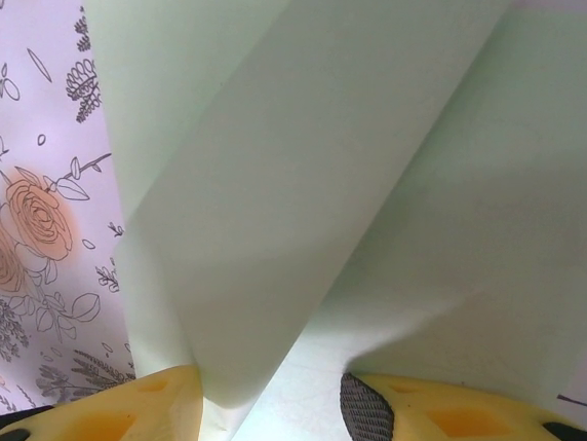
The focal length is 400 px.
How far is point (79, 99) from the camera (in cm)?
9.0
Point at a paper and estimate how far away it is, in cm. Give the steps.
Pixel: (469, 285)
Opposite edges: (374, 224), (579, 357)
Size in pixels = sqrt((579 - 374)^2 + (357 - 224)^2) = 244 px
Physical size ≈ 3.9 cm
Distance = focal length * physical size / size in pixels = 400 * 3.9 / 244 = 6.4 cm
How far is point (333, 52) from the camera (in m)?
0.061
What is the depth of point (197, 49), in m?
0.071
